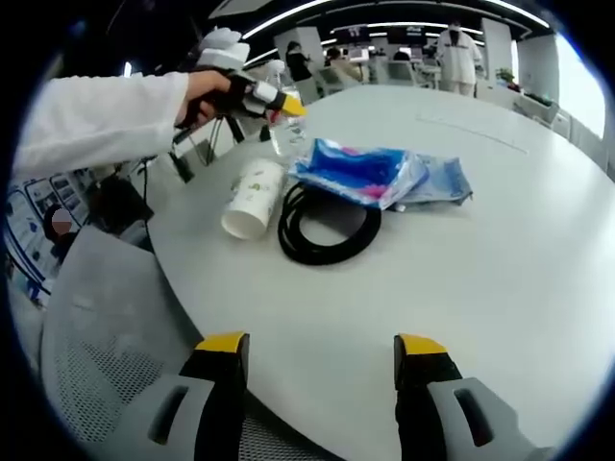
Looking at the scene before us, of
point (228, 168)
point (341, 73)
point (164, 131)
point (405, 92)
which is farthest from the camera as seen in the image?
point (341, 73)

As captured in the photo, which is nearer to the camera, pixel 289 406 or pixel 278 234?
pixel 289 406

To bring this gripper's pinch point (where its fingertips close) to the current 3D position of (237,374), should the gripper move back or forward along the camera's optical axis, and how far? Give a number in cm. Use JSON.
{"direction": "back", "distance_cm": 5.7}

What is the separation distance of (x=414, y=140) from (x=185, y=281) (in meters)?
0.429

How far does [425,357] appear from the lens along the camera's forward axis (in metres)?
0.075

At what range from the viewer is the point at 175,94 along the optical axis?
0.452ft

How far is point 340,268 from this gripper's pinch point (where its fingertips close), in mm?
62

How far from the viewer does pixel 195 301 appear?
194mm

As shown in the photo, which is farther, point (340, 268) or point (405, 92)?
point (405, 92)

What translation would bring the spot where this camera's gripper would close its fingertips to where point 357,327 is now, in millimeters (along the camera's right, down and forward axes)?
(20, 12, 15)

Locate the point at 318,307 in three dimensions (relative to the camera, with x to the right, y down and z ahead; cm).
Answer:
(0.1, 5.6, 16.1)

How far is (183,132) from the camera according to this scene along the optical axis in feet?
1.182

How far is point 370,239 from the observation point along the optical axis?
0.182 m

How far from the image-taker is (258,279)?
19.4 centimetres

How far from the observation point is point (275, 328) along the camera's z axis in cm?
15.6

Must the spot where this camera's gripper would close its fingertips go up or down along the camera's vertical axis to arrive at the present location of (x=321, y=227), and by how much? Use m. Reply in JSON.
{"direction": "up", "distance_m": 0.069}

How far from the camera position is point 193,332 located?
0.179 m

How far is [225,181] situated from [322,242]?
0.279 metres

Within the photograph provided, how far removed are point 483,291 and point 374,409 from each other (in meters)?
0.130

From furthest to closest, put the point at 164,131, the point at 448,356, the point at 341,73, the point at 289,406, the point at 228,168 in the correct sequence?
the point at 341,73 > the point at 228,168 > the point at 164,131 > the point at 289,406 > the point at 448,356

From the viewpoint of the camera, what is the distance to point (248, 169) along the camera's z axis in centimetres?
22.2

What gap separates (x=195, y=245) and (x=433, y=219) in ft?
1.015

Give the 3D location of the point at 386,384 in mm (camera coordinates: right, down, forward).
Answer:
(48, 100, 109)

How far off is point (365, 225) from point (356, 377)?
0.434 feet

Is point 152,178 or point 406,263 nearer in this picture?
point 406,263

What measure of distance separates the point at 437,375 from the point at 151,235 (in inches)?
19.36

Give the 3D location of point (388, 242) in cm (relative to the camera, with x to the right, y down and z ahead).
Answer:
(6.8, 0.2, 18.6)
